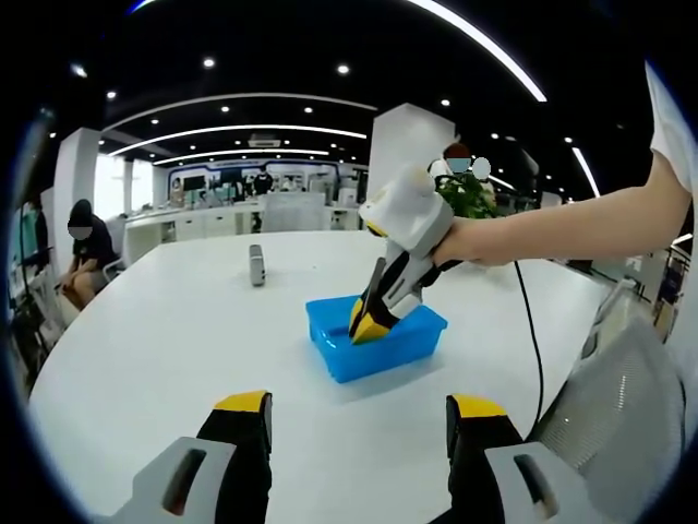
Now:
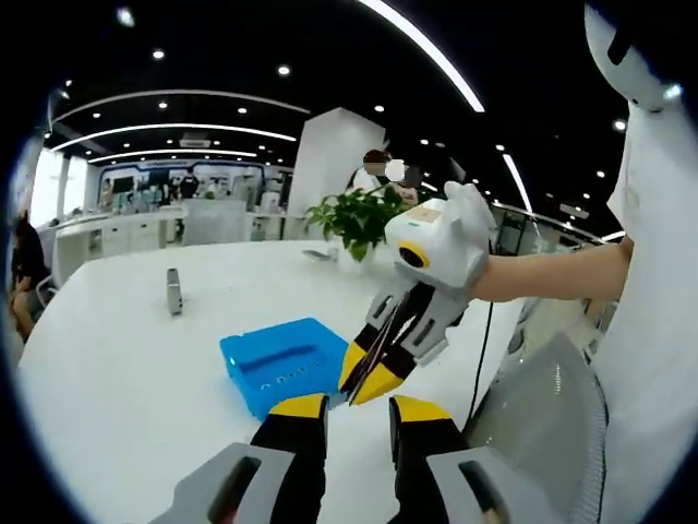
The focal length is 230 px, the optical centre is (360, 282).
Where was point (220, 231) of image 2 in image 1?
[299, 224]
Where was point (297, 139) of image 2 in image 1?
[368, 136]
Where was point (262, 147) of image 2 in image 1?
[333, 146]
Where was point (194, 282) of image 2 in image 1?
[276, 260]
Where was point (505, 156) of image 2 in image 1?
[574, 149]
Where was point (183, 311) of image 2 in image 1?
[266, 284]
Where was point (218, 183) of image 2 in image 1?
[293, 181]
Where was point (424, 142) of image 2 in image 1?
[495, 136]
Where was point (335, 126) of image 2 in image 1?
[404, 121]
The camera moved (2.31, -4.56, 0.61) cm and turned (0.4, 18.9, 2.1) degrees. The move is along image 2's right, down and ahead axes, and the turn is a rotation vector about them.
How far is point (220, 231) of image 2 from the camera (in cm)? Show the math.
Same point in image 1: (299, 224)
Lens distortion: too large to triangulate
Estimated depth ~ 144.0 cm
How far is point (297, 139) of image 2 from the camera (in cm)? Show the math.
Same point in image 1: (368, 136)
Lens distortion: too large to triangulate
Estimated depth ~ 418.0 cm
